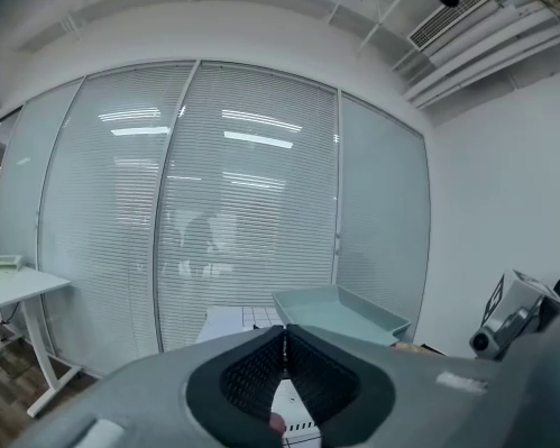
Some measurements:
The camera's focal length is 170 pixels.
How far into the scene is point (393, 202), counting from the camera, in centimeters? Looks like 116.3 cm.
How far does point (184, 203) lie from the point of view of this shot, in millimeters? Around 863 mm.
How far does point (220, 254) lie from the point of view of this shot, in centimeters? Its depth is about 88.1 cm.
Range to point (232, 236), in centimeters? 90.3 cm or so.
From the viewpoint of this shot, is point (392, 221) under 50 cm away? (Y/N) N
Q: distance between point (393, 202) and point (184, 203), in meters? I'd say 1.425 m.
